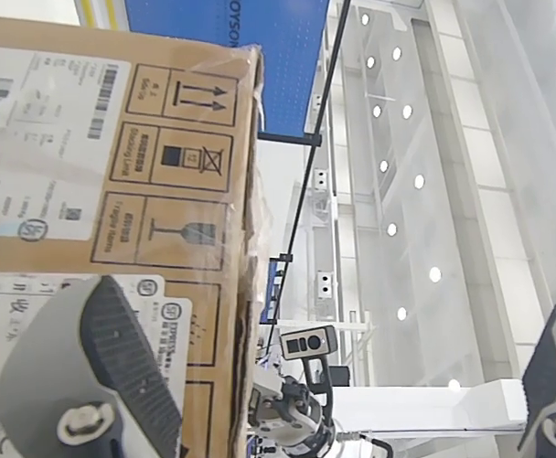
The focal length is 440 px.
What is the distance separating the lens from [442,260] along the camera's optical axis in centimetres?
652.2

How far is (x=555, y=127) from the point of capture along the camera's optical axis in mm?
5542

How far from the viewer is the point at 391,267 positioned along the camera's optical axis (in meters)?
7.182

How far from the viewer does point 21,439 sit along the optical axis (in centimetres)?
8.4

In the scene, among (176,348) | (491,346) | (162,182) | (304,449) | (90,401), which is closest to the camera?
(90,401)

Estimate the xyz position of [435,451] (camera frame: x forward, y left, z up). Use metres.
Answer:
(5.835, -2.314, -3.282)

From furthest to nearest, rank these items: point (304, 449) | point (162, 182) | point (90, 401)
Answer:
1. point (304, 449)
2. point (162, 182)
3. point (90, 401)

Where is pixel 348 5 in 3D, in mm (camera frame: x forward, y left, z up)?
(2134, -332, 1033)

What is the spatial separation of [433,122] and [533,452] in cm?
788.2

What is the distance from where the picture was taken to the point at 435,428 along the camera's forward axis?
5.206 meters

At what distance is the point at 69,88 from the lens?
0.204 m

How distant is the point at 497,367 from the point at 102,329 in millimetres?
6374

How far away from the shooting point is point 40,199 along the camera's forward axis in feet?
0.575

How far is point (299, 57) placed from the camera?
2323 mm

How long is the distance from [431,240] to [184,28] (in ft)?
17.755

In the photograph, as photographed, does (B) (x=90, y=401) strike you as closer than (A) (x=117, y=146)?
Yes

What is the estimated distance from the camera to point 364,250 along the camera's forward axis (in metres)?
7.504

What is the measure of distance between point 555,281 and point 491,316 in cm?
96.5

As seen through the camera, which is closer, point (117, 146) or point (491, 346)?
point (117, 146)

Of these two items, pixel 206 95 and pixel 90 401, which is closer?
pixel 90 401

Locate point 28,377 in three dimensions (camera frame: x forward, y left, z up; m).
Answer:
(0.089, 0.050, -0.030)

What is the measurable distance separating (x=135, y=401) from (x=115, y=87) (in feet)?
0.502

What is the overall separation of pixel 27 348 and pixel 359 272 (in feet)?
24.499
